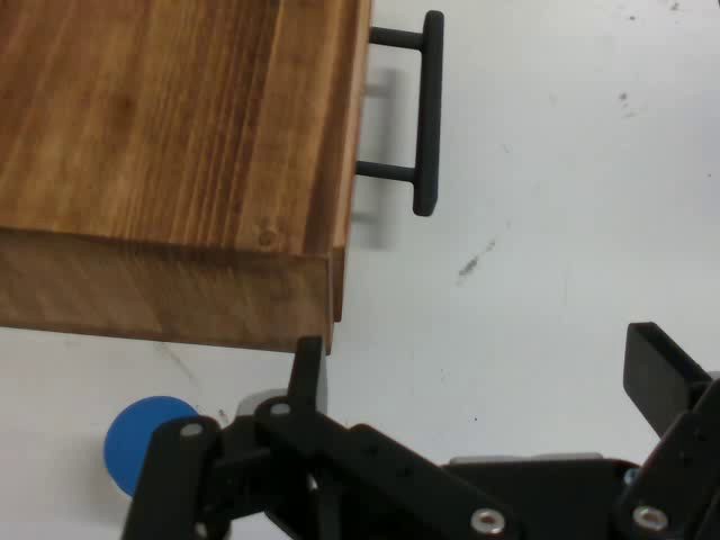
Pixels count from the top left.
(1) Next, the distance between the spot at (1,190) and the spot at (637,479). Give it in centimetres. No need to be exact. Number only.
Solution: 34
(2) Which one is deeper in the image, the spot at (369,412) or the spot at (1,190)?
Solution: spot at (369,412)
(3) is the spot at (399,345) more distant from the lens than the spot at (10,168)
(yes/no)
Solution: yes
(4) What distance separates the spot at (637,479) from the camera, in centimetres? No need to be exact. Number only.
Solution: 10
(5) Which of the two, the spot at (392,48) or the spot at (62,258), is further from the camera?
Solution: spot at (392,48)
